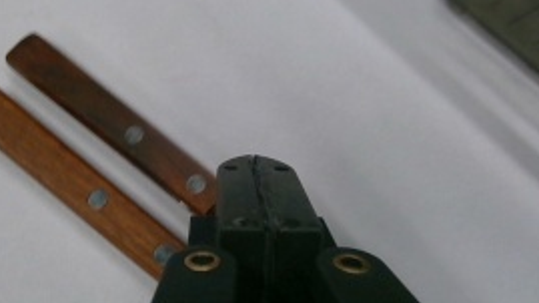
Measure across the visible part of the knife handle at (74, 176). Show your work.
Physical span ≈ 1.3 cm
Endpoints: (58, 196), (85, 163)
Span in the image = √((85 - 58)² + (196 - 163)²) = 43 px
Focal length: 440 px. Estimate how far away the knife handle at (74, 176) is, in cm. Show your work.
Distance from the camera = focal length · physical span / span in the image = 440 · 1.3 / 43 = 13.3 cm
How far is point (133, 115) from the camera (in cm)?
14.3
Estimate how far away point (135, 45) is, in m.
0.167
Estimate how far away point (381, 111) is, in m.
0.151
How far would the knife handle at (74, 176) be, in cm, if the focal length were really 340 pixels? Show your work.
Distance from the camera = focal length · physical span / span in the image = 340 · 1.3 / 43 = 10.3 cm
